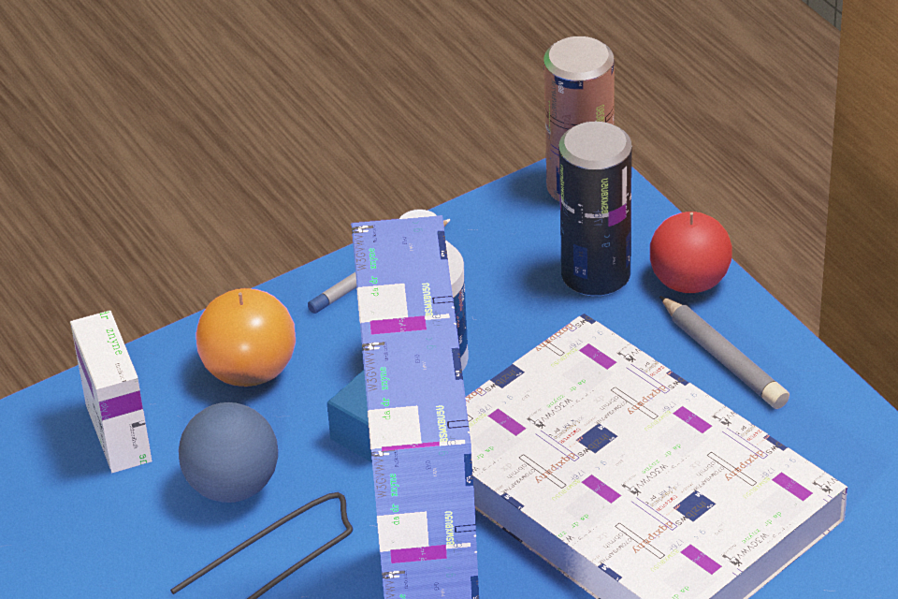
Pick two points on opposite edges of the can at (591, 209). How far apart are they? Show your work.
Real size ~ 5.2 cm
Opposite edges: (560, 209), (630, 209)
Size in the image = 630 - 560 = 70 px
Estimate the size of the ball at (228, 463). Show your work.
Real size ~ 6.9 cm
Opposite edges: (228, 402), (228, 502)
Size in the image = 502 - 402 = 100 px
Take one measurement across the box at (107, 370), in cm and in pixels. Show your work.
Real size ~ 11.2 cm
Opposite edges: (97, 315), (126, 468)
Size in the image = sqrt((126 - 97)**2 + (468 - 315)**2) = 156 px
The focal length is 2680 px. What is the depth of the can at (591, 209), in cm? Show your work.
Distance from the camera = focal length * real size / size in the image = 2680 * 5.2 / 70 = 199.1 cm
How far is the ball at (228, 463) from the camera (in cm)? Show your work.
Distance from the camera = focal length * real size / size in the image = 2680 * 6.9 / 100 = 184.9 cm
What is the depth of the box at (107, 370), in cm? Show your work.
Distance from the camera = focal length * real size / size in the image = 2680 * 11.2 / 156 = 192.4 cm
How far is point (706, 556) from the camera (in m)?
1.788
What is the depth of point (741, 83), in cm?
340.8
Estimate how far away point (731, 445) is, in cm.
186.2
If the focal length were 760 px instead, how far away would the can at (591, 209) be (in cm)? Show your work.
Distance from the camera = focal length * real size / size in the image = 760 * 5.2 / 70 = 56.5 cm
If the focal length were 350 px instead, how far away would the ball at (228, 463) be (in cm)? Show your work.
Distance from the camera = focal length * real size / size in the image = 350 * 6.9 / 100 = 24.1 cm
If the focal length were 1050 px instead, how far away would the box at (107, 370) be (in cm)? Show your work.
Distance from the camera = focal length * real size / size in the image = 1050 * 11.2 / 156 = 75.4 cm
